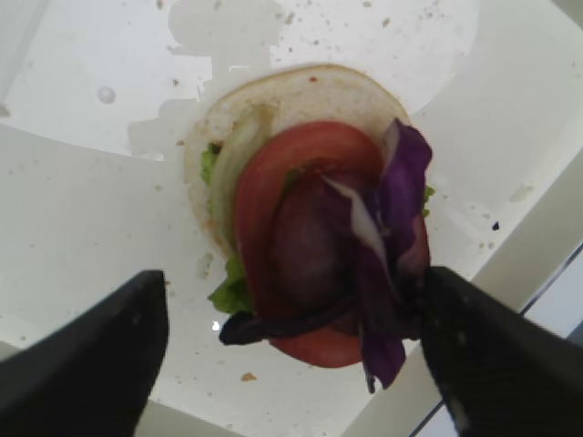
From the camera, how far is the bright-red tomato slice located at 291,182? Use a full sentence.
Answer:
The bright-red tomato slice located at 291,182 lies at roughly 0.147 m from the camera.
Say whether the surface at 434,353 sits closer to the lens than the surface at 313,357 does.
Answer:
Yep
What's the camera's distance to the surface at 557,127? Use a full sentence.
Answer:
In camera coordinates, the surface at 557,127 has a depth of 0.183 m.
distance from camera to the surface at 221,304? Use a full sentence.
Answer:
The camera depth at the surface at 221,304 is 0.157 m.
Is it more than 0.32 m from the camera to the surface at 202,345?
Answer:
Nope
What's the depth of the surface at 546,70 in this frame? Use a full sentence.
Answer:
The surface at 546,70 is at a depth of 0.174 m.
In this picture, how far from the camera is the surface at 202,141? Use a full sentence.
Answer:
Seen from the camera, the surface at 202,141 lies at a depth of 0.160 m.
The surface at 221,304 from the bright-red tomato slice located at 291,182, distance? Use a full sentence.
Answer:
The actual distance between the surface at 221,304 and the bright-red tomato slice located at 291,182 is close to 0.050 m.
